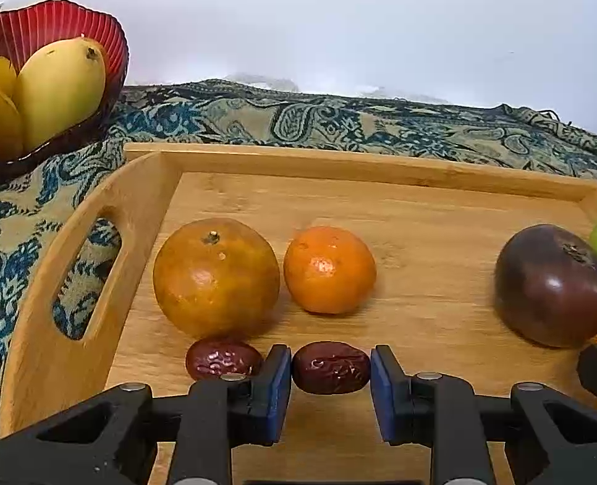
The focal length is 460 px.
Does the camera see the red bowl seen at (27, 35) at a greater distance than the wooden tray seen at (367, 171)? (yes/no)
yes

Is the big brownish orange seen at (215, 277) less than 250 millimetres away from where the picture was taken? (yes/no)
yes

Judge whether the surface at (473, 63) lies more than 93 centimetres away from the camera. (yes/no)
no

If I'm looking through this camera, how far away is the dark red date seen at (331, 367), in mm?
The depth is 139 millimetres.

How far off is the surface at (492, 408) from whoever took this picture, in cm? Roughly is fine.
That's 9 centimetres.

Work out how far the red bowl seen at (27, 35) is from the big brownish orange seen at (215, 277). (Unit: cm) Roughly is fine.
Estimated: 42 centimetres.

